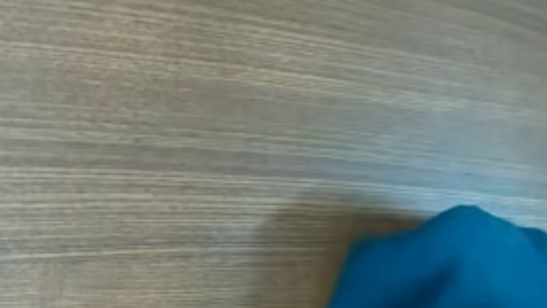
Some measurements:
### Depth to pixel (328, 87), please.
around 41.6 cm

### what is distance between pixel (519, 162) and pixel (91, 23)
around 31.0 cm

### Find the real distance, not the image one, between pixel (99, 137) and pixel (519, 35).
around 31.9 cm

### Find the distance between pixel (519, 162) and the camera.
around 47.0 cm

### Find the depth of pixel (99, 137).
around 35.8 cm

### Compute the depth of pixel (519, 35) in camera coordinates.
around 48.5 cm

